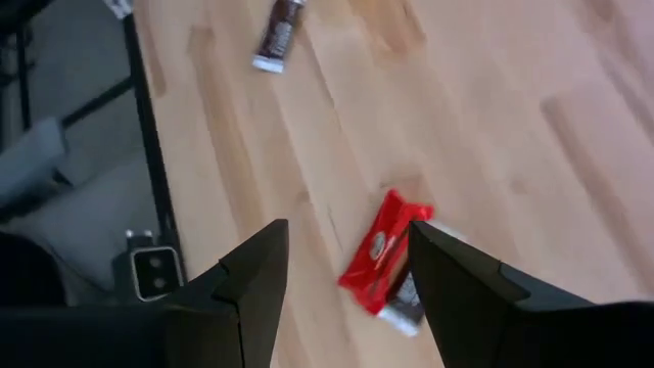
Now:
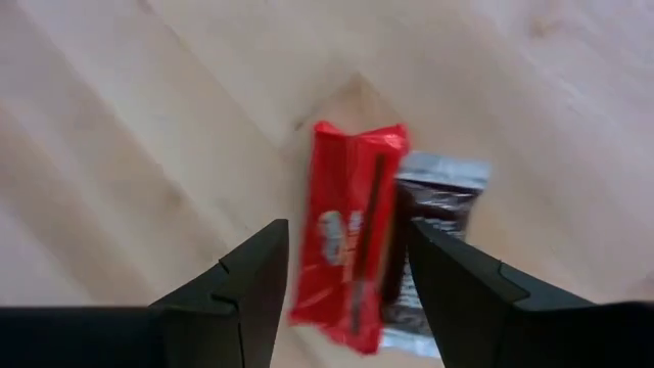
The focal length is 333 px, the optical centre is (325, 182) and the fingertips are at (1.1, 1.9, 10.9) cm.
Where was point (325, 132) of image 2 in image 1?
[394, 195]
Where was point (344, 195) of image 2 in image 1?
[391, 227]
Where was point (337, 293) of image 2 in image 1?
[368, 274]
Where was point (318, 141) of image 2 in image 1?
[388, 199]
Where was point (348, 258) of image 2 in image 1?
[381, 258]
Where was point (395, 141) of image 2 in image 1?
[425, 212]
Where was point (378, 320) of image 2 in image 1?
[384, 297]
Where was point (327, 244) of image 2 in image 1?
[374, 248]
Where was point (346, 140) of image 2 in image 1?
[402, 204]
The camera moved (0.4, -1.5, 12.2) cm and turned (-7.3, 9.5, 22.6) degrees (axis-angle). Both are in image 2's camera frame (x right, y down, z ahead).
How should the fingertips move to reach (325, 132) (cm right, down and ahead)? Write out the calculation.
Same point in image 1: (394, 195)
Lens distortion: small
Without the rotation = (394, 195) rotated by (7.3, -9.5, -22.6) degrees = (331, 137)
Disparity in x = 331 - 325 = 6 px, too small to triangulate
Depth ~ 11.8 cm
Right of the camera = (x - centre x) * depth / focal length = (325 - 325) * 11.8 / 333 = 0.0 cm
Down from the camera = (y - centre y) * depth / focal length = (132 - 182) * 11.8 / 333 = -1.8 cm
From the fingertips = (right, down, depth) - fingertips = (0.0, -1.8, 11.8) - (1.1, 1.9, 10.9) = (-1.1, -3.7, 0.9) cm
Would closing now pinch that exact spot? no
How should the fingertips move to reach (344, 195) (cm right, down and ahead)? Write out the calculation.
Same point in image 1: (391, 227)
Lens distortion: small
Without the rotation = (391, 227) rotated by (7.3, -9.5, -22.6) degrees = (340, 167)
Disparity in y = 167 - 195 = -28 px
Pixels from centre = 167 - 182 = -15 px
Depth = (focal length * move down - pixels from centre * move ahead) / disparity = (333 * (-1.5) - (-15) * 12.2) / (-28) = (-499.5 - (-183)) / (-28) = -316.5 / (-28) = 11.3 cm
Right of the camera = (x - centre x) * depth / focal length = (344 - 325) * 11.3 / 333 = 0.6 cm
Down from the camera = (y - centre y) * depth / focal length = (195 - 182) * 11.3 / 333 = 0.4 cm
From the fingertips = (right, down, depth) - fingertips = (0.6, 0.4, 11.3) - (1.1, 1.9, 10.9) = (-0.5, -1.5, 0.4) cm
Would closing now pinch that exact spot? maybe
